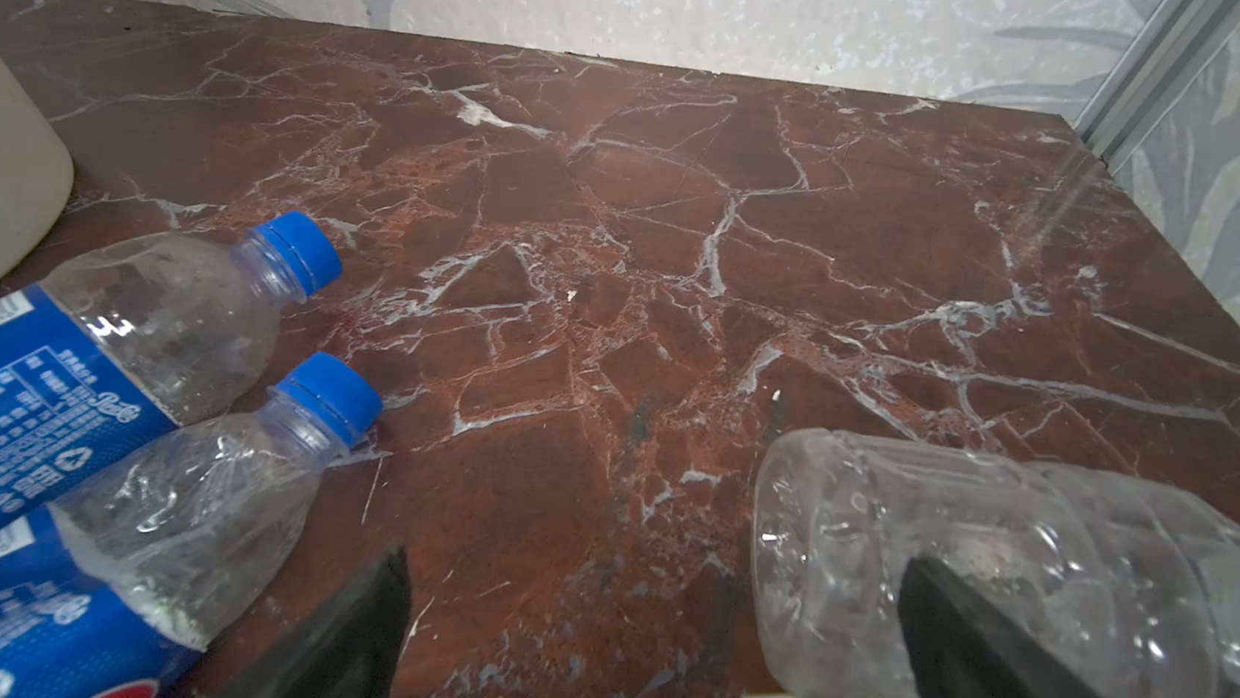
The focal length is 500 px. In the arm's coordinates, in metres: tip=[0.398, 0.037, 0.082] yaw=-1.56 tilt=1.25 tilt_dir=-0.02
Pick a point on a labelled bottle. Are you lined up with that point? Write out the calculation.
Labelled bottle: at (96, 596)
Going straight down, the gripper lands at: (624, 665)
Gap right in the image ≈ -0.119 m
Gap up in the image ≈ 0.004 m
Image right, in the arm's axes = (cos(yaw), sin(yaw)) = (cos(-1.56), sin(-1.56)) = (0.011, -1.000)
Image up, in the arm's axes = (-sin(yaw), cos(yaw)) = (1.000, 0.011)
Move = gap right × image right + gap up × image up = -0.119 × (0.011, -1.000) + 0.004 × (1.000, 0.011) = (0.003, 0.119) m
Target = tip + move = (0.398, 0.037) + (0.003, 0.119) = (0.401, 0.156) m
Distance to move = √(0.003² + 0.119²) = 0.119 m
Lined up (within 0.02 m)? 0.119 ≥ 0.02, so no
